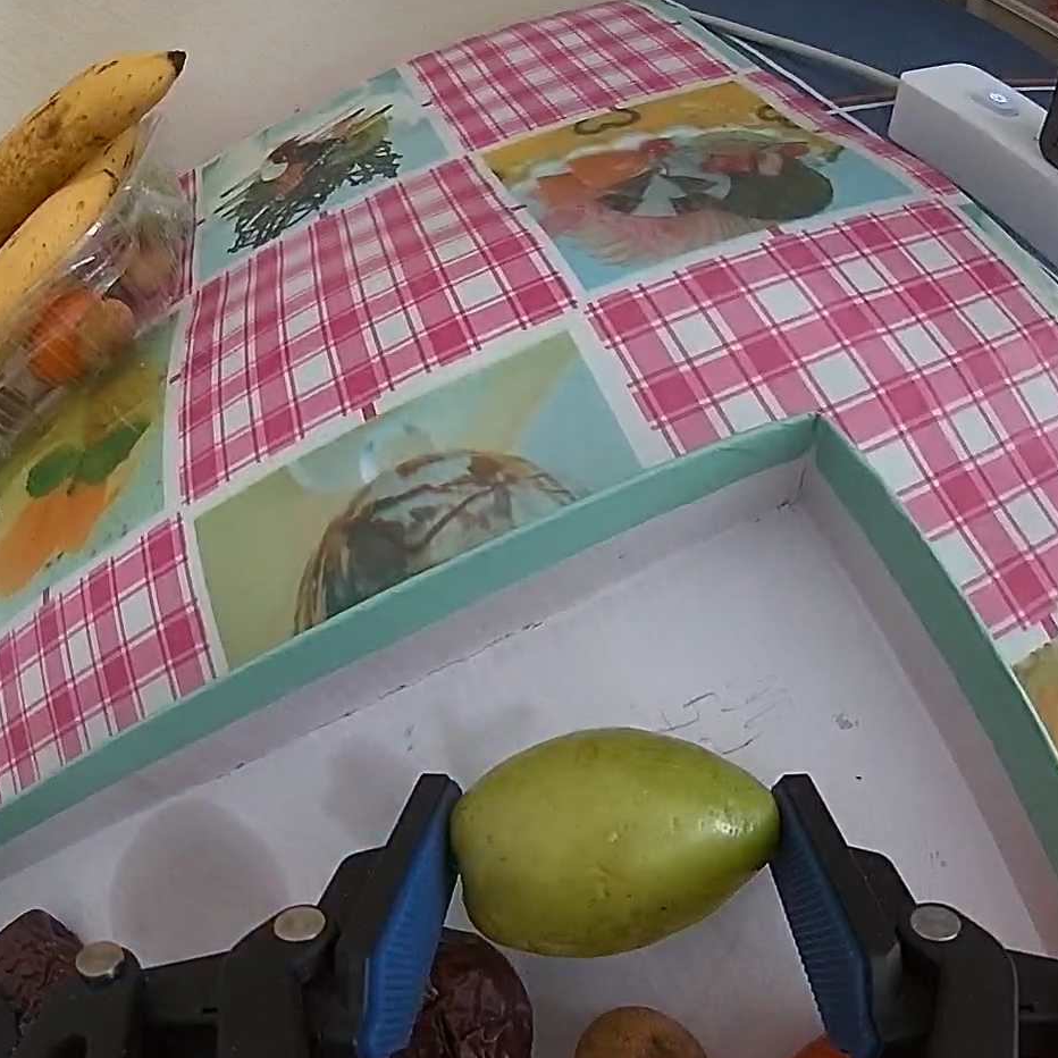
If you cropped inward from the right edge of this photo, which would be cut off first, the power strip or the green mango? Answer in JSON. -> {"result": "the power strip"}
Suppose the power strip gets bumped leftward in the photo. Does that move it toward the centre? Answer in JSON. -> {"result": "yes"}
